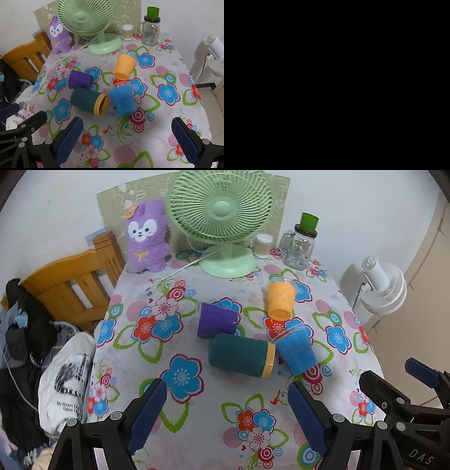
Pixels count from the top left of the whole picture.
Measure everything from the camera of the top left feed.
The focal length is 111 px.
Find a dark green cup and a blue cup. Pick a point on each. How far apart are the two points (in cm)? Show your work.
Dark green cup: at (88, 101), depth: about 29.0 cm
Blue cup: at (122, 100), depth: about 28.7 cm
Difference in the image plane: about 9.5 cm
Depth difference = 29.0 - 28.7 = 0.3 cm
Distance = sqrt(difference in the image plane^2 + depth difference^2) = sqrt(9.5^2 + 0.3^2) = 9.5 cm
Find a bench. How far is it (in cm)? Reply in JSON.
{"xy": [146, 143], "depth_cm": 27.0}
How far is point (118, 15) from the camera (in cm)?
48.9
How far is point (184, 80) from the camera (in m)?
0.382
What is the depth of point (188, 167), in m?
0.213
